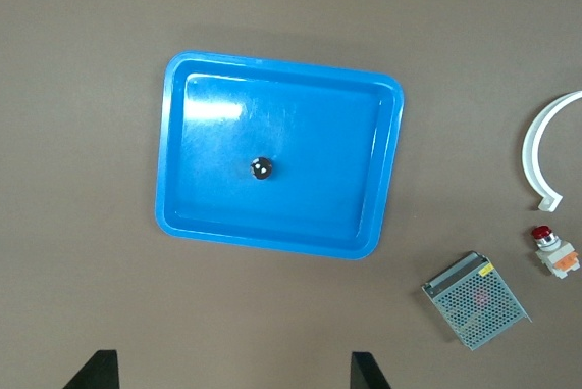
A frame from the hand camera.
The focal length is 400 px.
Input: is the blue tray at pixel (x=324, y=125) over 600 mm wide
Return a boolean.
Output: False
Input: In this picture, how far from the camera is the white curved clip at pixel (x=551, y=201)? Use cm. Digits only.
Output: 57.1
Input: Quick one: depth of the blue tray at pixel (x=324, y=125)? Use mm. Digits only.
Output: 580
